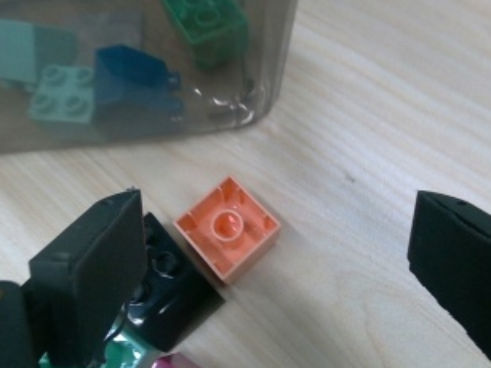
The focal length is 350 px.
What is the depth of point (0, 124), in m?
0.17
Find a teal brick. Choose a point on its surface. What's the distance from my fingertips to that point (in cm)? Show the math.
Where the fingertips would meet: pixel (274, 205), depth ~ 11.2 cm
Teal brick: pixel (24, 45), depth ~ 17.7 cm
Forward = object depth - fingertip depth = 17.7 - 11.2 = 6.5 cm
Right of the fingertips ~ -12.3 cm
Down from the fingertips ~ -7.8 cm
Straight-line distance = sqrt(forward**2 + right**2 + down**2) = sqrt(6.5**2 + (-12.3)**2 + (-7.8)**2) = 15.9 cm
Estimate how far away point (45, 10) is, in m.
0.23
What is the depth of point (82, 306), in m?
0.06
